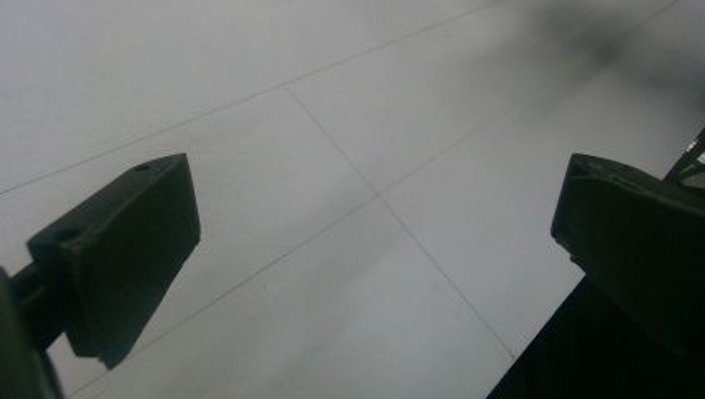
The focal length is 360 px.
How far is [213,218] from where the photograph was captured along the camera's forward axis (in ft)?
0.57

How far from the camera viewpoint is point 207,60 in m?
0.22

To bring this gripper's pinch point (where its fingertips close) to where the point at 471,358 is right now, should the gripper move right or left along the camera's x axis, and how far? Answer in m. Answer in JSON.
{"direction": "right", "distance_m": 0.052}

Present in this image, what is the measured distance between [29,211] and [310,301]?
0.13 metres

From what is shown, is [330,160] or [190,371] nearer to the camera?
[190,371]

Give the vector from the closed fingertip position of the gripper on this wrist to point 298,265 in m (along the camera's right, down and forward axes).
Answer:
(-0.031, 0.036, 0.066)

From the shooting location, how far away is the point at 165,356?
144 mm

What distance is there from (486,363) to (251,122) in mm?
177

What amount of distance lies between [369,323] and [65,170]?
0.16 m

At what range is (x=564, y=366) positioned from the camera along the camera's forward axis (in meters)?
0.18

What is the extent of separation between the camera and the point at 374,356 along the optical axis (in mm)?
163

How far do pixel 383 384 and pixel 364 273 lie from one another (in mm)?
50

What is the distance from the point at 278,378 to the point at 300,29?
219 millimetres

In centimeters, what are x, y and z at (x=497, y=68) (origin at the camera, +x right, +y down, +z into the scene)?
(11.4, -10.3, 28.2)

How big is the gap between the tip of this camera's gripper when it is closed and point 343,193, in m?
0.09

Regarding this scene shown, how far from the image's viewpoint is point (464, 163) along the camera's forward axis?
0.23 metres

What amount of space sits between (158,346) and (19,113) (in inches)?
5.38

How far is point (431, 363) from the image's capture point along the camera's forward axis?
16.7 cm

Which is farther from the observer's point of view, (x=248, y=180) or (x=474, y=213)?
(x=474, y=213)

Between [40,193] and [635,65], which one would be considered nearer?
[40,193]

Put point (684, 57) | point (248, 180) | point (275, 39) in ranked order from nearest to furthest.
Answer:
point (248, 180), point (275, 39), point (684, 57)

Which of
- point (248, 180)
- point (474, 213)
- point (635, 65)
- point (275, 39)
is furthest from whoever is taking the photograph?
point (635, 65)

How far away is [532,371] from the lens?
6.92 inches

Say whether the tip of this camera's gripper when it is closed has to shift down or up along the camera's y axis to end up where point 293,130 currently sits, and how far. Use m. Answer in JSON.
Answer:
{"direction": "up", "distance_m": 0.036}

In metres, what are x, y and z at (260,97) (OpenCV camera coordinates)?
(-0.055, -0.061, 0.216)

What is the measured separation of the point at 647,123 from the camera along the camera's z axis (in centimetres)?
29.6

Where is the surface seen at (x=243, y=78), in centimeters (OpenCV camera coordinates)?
(-6.6, -7.4, 21.9)
